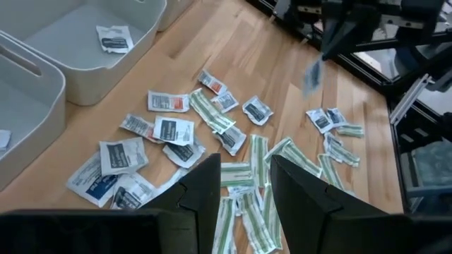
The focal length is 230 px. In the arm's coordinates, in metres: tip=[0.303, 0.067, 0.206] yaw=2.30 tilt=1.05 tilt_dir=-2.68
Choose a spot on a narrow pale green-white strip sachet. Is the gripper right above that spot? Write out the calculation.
Narrow pale green-white strip sachet: at (269, 214)
Going straight down, the gripper lands at: (164, 244)
Error right in the image ≈ 0.144 m
Error up in the image ≈ 0.050 m
Image right, in the arm's axes = (cos(yaw), sin(yaw)) = (cos(2.30), sin(2.30)) = (-0.666, 0.746)
Image up, in the arm's axes = (-sin(yaw), cos(yaw)) = (-0.746, -0.666)
Move = error right × image right + error up × image up = 0.144 × (-0.666, 0.746) + 0.050 × (-0.746, -0.666) = (-0.133, 0.074) m
New position = tip + move = (0.303, 0.067) + (-0.133, 0.074) = (0.170, 0.141) m
Length of the move = √((-0.133)² + 0.074²) = 0.152 m
Lined up (within 0.02 m)? 0.152 ≥ 0.02, so no
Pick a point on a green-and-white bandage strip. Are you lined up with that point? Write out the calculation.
Green-and-white bandage strip: at (217, 120)
Going straight down, the gripper lands at: (164, 244)
Error right in the image ≈ 0.051 m
Error up in the image ≈ 0.183 m
Image right, in the arm's axes = (cos(yaw), sin(yaw)) = (cos(2.30), sin(2.30)) = (-0.666, 0.746)
Image up, in the arm's axes = (-sin(yaw), cos(yaw)) = (-0.746, -0.666)
Move = error right × image right + error up × image up = 0.051 × (-0.666, 0.746) + 0.183 × (-0.746, -0.666) = (-0.170, -0.084) m
New position = tip + move = (0.303, 0.067) + (-0.170, -0.084) = (0.133, -0.017) m
Length of the move = √((-0.170)² + (-0.084)²) = 0.190 m
Lined up (within 0.02 m)? 0.190 ≥ 0.02, so no
